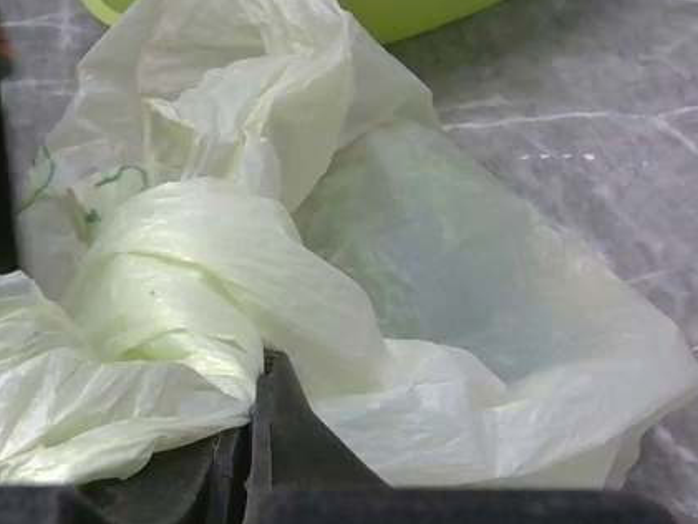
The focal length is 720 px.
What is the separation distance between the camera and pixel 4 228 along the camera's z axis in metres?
0.189

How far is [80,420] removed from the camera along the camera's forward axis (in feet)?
0.318

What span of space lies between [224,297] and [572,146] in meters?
0.270

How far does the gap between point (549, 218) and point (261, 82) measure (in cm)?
21.1

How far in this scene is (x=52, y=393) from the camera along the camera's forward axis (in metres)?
0.100

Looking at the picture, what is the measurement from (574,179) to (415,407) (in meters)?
0.233

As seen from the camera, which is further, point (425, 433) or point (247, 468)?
point (425, 433)

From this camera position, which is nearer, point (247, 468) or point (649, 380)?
point (247, 468)

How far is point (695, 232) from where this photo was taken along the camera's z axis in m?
0.336

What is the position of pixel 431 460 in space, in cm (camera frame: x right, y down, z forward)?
(1.7, 4.2, 15.2)

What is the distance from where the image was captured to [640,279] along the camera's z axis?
333 mm

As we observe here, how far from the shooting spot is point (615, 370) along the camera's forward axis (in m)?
0.196

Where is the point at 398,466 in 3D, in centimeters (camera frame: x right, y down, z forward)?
(1.0, 4.2, 14.8)

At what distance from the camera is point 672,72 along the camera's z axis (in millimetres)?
367

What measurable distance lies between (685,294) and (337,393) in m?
0.232

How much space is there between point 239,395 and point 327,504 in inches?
3.22

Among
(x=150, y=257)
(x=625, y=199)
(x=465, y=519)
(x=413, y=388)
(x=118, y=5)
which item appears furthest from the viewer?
(x=118, y=5)

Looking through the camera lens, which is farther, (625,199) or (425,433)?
(625,199)

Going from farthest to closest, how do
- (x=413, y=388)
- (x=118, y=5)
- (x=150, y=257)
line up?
(x=118, y=5)
(x=413, y=388)
(x=150, y=257)

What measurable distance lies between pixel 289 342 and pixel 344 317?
15 mm

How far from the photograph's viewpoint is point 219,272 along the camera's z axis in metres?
0.135

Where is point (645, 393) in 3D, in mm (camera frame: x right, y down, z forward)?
(77, 35, 195)

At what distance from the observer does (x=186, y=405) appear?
0.105m
